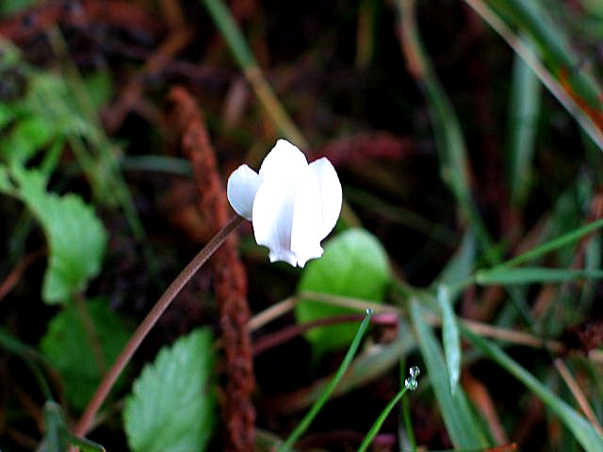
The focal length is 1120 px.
Please report the distance between the lens and the white cyclamen flower. I need it in millimeters. Format: JSON
Answer:
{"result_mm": 212}
How far does the white petal seen at [306, 219] lie from the point of view of this shot? I need it in millimeters. Format: JSON
Answer:
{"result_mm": 212}
The white cyclamen flower seen at [287, 202] from the white petal seen at [306, 219], distance? I need it in millimeters. Format: JSON
Answer:
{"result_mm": 5}
Depth-wise, which is further back, the spot at [293, 122] or the green leaf seen at [63, 235]? Format: JSON
Answer:
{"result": "spot at [293, 122]"}
In terms of distance to the camera, which is greater: the spot at [122, 243] or the spot at [109, 40]? Format: JSON
Answer:
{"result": "spot at [109, 40]"}
In this picture, how far from the camera is the spot at [379, 279]? I need it in millimeters. Format: JSON
Answer:
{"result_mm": 310}
